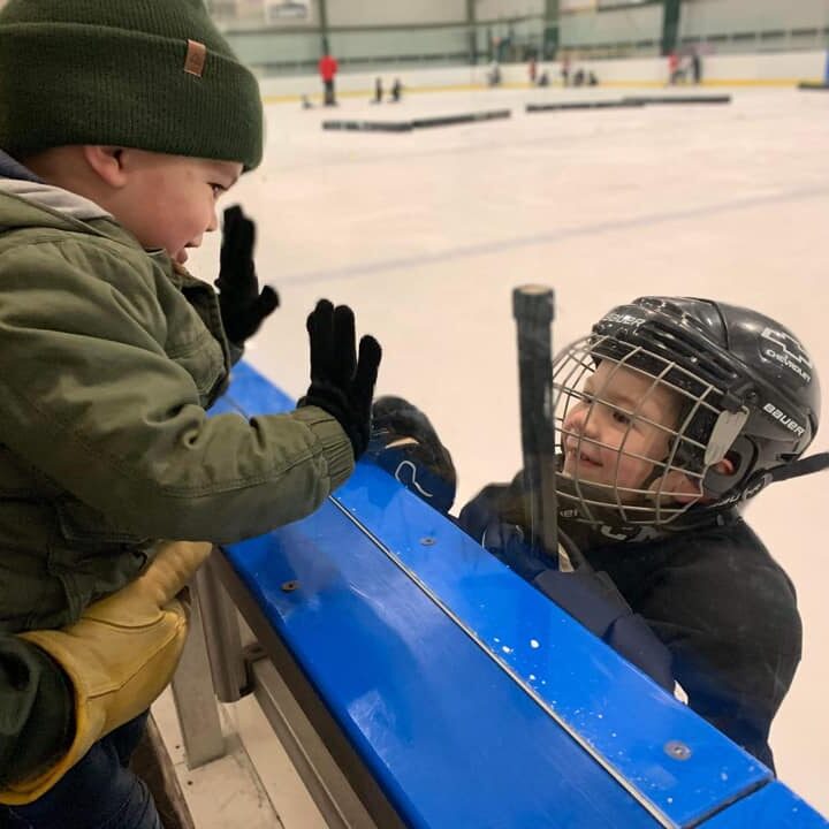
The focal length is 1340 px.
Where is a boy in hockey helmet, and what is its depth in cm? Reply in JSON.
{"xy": [681, 491], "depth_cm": 130.1}
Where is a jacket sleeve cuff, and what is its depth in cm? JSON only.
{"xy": [329, 442], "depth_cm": 106.9}
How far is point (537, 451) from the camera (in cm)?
118.8
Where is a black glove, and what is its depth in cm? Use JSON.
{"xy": [342, 371], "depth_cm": 111.2}
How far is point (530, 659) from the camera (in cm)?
110.1
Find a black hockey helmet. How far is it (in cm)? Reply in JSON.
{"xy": [713, 390], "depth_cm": 123.7}
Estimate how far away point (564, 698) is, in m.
1.059
